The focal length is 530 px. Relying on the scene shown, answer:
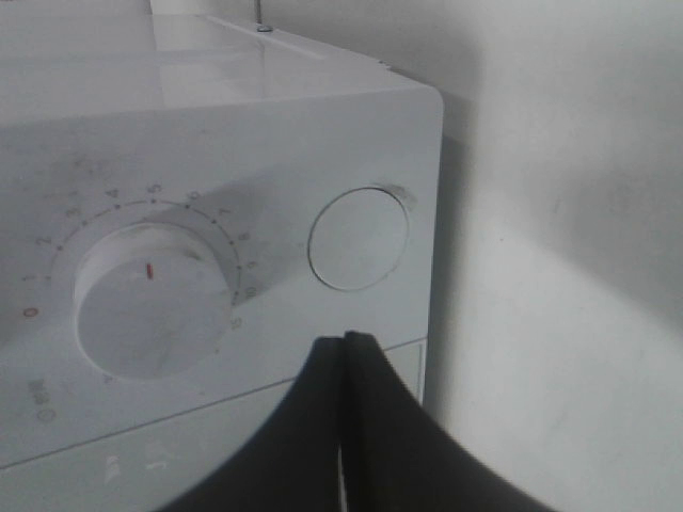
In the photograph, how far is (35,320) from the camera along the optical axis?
5.43 inches

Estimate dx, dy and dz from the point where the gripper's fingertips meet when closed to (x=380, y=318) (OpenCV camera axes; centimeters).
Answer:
(1.4, -0.2, 6.7)

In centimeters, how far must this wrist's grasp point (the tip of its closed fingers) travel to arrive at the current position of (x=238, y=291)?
5.1

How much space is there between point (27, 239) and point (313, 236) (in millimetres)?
74

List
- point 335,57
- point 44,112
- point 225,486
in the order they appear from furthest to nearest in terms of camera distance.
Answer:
point 335,57
point 44,112
point 225,486

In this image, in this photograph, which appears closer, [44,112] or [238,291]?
[44,112]

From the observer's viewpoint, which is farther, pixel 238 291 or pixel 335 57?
pixel 335 57

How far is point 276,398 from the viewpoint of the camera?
18.4 centimetres

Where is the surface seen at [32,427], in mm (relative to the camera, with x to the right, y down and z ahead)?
(-87, 54, 151)

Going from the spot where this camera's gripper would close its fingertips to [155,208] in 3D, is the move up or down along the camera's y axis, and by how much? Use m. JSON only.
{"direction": "up", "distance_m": 0.038}

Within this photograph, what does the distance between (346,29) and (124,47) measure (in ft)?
0.326

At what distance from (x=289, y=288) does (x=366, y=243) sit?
28 millimetres

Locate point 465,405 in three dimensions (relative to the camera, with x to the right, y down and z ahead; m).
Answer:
(0.049, 0.067, 0.210)

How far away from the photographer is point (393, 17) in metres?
0.213

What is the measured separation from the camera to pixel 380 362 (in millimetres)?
101

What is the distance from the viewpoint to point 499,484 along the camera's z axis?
0.213 feet

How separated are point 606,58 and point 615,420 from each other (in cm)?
9.1

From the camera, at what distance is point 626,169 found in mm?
125

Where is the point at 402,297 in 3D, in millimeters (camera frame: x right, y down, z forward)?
(22, 22, 187)

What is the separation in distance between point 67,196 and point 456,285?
5.28 inches

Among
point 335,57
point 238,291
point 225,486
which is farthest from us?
point 335,57

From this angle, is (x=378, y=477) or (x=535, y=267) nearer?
(x=378, y=477)

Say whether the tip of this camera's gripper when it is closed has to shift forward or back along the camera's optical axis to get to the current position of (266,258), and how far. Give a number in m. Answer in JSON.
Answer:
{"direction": "forward", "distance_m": 0.037}

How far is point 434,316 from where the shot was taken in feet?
0.727

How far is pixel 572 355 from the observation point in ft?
0.495

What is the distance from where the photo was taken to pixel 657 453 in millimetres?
129

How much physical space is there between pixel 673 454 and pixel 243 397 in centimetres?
12.2
